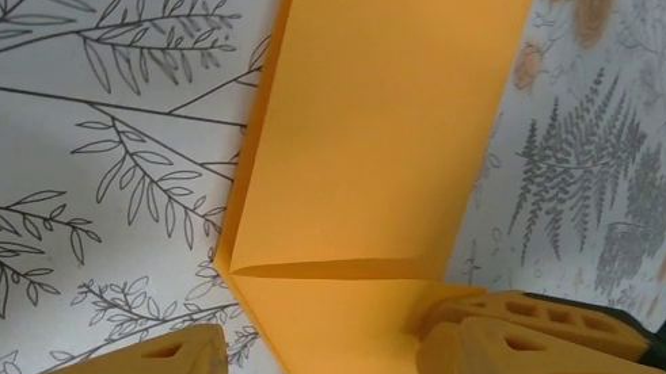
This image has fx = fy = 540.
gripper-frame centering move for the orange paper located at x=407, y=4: right 18 mm and up 45 mm
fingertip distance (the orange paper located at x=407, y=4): 90 mm
